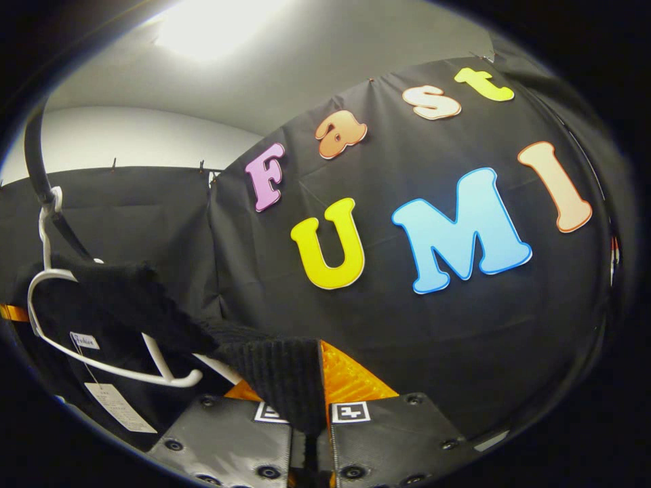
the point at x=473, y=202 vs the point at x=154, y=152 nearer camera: The point at x=473, y=202.
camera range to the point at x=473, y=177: 18 inches.
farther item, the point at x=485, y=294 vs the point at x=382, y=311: The point at x=382, y=311.
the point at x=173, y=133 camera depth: 60 inches.
